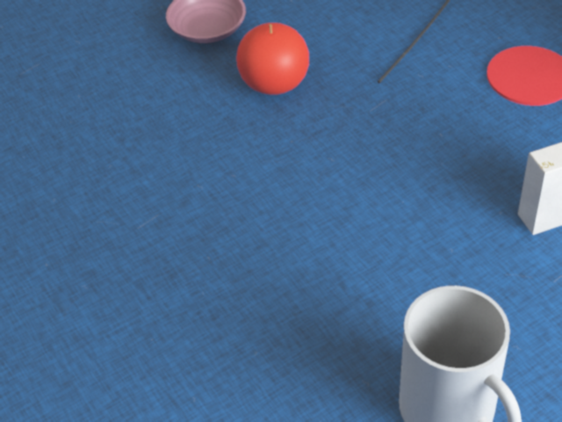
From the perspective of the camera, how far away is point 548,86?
112.0 centimetres

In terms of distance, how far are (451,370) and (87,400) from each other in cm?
31.9

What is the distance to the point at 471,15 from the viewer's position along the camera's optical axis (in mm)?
1212

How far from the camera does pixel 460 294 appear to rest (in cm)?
82.3

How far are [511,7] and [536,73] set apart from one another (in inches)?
4.72

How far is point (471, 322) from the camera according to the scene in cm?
84.4

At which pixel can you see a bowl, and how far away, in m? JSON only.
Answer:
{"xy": [205, 18], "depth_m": 1.225}

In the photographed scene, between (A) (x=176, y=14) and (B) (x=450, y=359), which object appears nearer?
(B) (x=450, y=359)

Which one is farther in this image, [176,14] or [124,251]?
[176,14]

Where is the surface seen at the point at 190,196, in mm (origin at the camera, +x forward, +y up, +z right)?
(1047, 14, -89)

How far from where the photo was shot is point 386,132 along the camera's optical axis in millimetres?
1093

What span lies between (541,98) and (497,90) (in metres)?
0.05

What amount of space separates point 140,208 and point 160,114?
134 millimetres

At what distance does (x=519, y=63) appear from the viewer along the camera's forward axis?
114.7cm

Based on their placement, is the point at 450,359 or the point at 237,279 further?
the point at 237,279

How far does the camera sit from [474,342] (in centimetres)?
86.0

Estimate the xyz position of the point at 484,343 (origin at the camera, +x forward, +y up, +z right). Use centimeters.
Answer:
(85.0, -10.6, 16.4)

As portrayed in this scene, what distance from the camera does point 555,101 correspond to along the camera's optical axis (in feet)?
3.64
